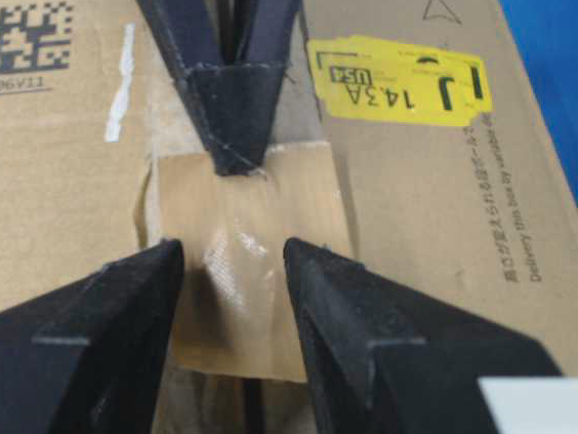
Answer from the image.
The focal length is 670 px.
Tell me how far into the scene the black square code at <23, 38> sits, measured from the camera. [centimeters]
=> approx. 22.3 cm
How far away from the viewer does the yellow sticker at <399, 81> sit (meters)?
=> approx. 0.210 m
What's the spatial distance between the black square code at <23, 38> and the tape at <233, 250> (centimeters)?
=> approx. 11.6 cm
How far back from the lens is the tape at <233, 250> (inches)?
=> approx. 6.5 in
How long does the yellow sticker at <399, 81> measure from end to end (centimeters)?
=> approx. 5.7 cm
